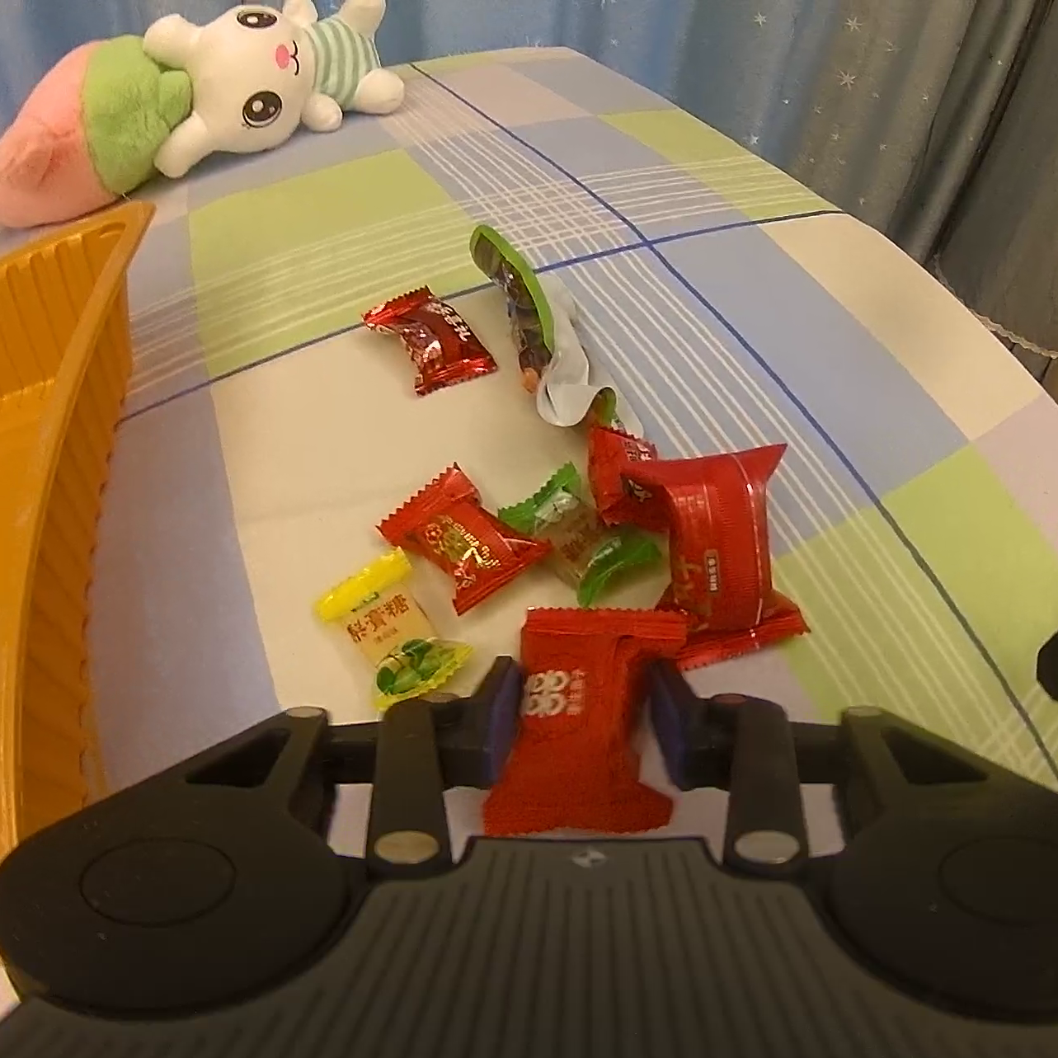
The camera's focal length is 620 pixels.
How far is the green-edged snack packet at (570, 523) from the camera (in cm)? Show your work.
Real size ~ 3.6 cm
Opposite edges: (538, 489), (618, 574)
Apparent size = sqrt((618 - 538)**2 + (574 - 489)**2) = 117 px
Distance from the camera = focal length * real size / apparent size = 620 * 3.6 / 117 = 19.1 cm
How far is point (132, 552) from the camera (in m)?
0.177
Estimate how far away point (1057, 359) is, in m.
1.049
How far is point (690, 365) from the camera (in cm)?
24.8
